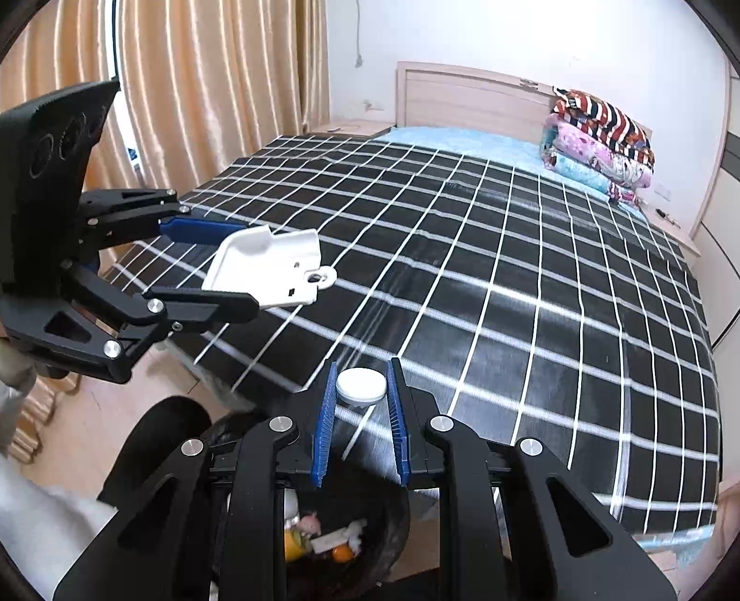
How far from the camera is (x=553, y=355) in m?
0.195

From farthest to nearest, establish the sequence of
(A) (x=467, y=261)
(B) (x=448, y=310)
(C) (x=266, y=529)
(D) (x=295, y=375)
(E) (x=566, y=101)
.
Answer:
(E) (x=566, y=101), (A) (x=467, y=261), (B) (x=448, y=310), (D) (x=295, y=375), (C) (x=266, y=529)

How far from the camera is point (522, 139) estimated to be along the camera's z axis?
1.511 metres

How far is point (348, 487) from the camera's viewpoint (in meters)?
0.344

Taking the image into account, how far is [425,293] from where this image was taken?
0.804ft

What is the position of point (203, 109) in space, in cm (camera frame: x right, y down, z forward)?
(-82.8, -95.5, 104.0)

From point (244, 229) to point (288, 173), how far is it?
327 millimetres

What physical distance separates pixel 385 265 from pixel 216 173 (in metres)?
1.475

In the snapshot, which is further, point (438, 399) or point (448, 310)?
point (448, 310)

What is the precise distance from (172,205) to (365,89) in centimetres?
224.0

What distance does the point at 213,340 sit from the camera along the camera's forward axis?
0.220 m

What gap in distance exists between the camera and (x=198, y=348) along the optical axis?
0.214 metres

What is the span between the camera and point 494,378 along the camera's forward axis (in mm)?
188

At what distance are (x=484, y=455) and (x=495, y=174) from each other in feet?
1.537

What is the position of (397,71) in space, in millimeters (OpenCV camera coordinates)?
(198, -1594, 1563)

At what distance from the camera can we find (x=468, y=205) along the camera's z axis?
13.71 inches

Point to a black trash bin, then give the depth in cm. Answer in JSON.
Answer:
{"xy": [391, 526], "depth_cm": 20.4}

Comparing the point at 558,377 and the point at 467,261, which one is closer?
the point at 558,377

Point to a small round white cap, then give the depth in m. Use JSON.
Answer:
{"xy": [361, 385], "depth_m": 0.110}
